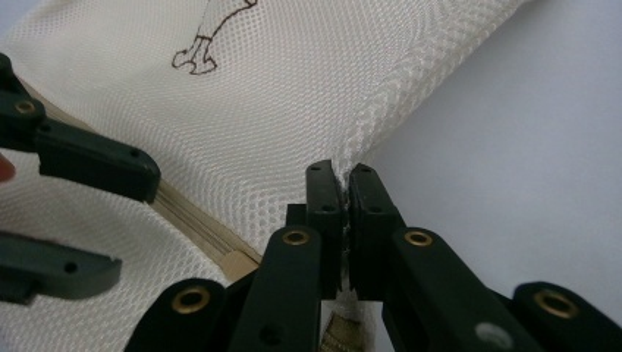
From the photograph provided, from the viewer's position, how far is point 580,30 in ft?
0.601

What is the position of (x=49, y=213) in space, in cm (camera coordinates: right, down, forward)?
(-12.8, 1.9, 15.5)

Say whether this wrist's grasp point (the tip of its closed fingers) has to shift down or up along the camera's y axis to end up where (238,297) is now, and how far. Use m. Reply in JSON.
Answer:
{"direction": "down", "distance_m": 0.018}

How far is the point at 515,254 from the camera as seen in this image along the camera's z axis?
0.428ft

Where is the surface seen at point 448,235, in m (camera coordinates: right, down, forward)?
(0.060, 0.026, 0.139)

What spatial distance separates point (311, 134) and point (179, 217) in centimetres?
7.7

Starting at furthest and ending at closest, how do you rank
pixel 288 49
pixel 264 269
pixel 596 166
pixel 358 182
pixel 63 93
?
pixel 63 93 > pixel 288 49 > pixel 596 166 > pixel 358 182 > pixel 264 269

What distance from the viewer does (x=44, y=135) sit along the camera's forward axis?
10.4 cm

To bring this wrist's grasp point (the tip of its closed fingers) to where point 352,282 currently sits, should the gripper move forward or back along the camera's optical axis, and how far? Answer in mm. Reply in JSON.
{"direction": "back", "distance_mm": 29}

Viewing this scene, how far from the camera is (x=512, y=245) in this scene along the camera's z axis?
13.2cm

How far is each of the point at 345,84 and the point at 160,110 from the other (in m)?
0.119

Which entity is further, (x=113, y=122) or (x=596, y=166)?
(x=113, y=122)

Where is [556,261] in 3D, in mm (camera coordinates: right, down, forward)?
(99, 35, 127)

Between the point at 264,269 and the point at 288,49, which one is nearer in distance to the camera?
the point at 264,269

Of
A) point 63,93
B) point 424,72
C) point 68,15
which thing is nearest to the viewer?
point 424,72

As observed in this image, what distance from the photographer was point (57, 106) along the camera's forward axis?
230 millimetres

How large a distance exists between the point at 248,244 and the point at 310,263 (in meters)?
0.061

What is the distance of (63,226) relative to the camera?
0.149 m

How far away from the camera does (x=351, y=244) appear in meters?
0.084

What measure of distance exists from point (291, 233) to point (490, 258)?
0.331ft

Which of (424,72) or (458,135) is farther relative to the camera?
(458,135)

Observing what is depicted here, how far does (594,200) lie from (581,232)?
1.7 cm

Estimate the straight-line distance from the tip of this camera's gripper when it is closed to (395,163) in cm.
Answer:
6.0

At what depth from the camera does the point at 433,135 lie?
16.4 cm

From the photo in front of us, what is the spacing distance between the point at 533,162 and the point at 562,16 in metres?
0.108

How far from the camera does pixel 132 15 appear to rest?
27.2 centimetres

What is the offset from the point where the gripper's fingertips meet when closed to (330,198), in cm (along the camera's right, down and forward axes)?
(-0.4, -0.1, -2.9)
